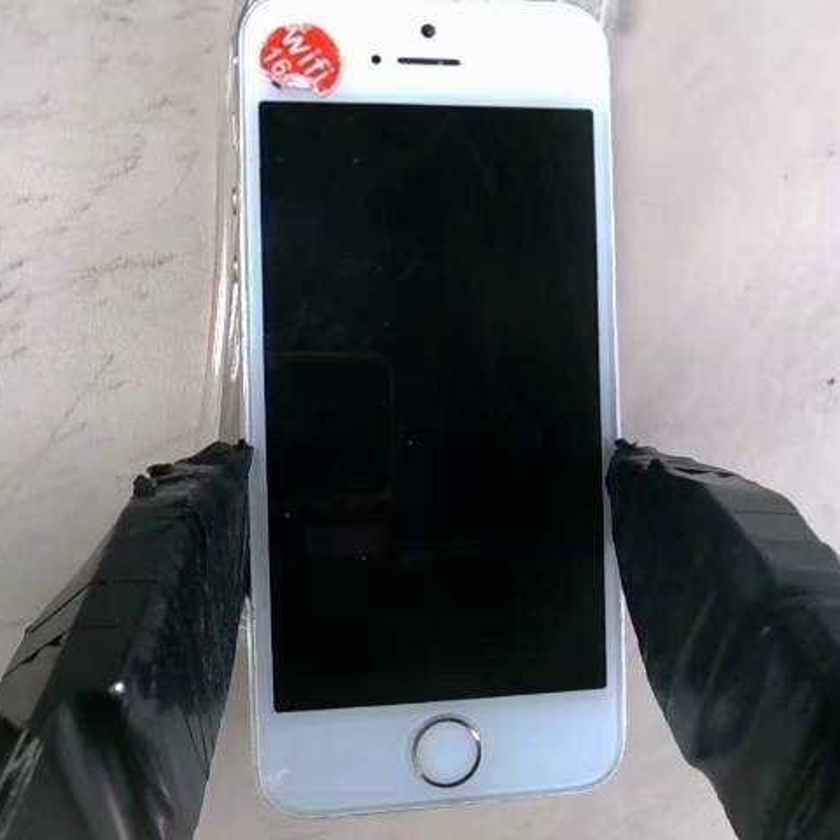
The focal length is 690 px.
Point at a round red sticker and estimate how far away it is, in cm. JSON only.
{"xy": [300, 58], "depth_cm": 9.7}
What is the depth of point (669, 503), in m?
0.083
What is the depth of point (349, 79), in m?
0.097
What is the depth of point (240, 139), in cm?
9.9
